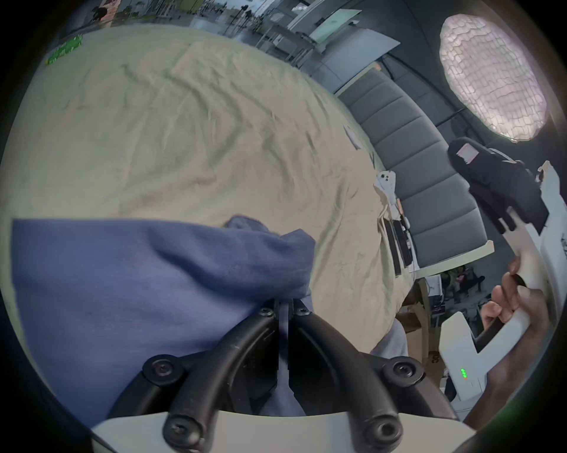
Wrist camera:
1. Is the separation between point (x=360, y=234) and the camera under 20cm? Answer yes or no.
No
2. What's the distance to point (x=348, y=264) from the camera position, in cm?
24.5
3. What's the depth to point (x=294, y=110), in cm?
33.9
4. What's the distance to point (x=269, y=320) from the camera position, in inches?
3.2
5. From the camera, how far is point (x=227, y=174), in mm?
171
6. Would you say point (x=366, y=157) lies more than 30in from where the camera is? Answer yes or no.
No
